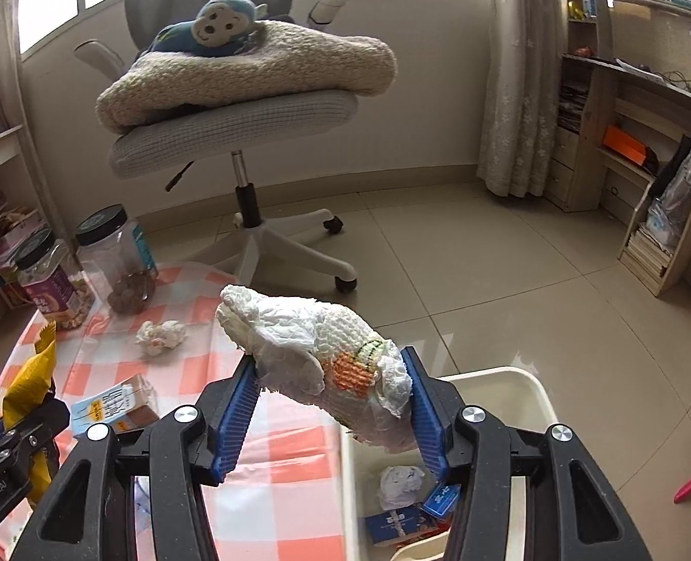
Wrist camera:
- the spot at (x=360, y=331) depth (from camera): 0.106 m
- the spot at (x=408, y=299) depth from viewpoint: 0.794 m
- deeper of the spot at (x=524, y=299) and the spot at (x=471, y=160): The spot at (x=471, y=160)
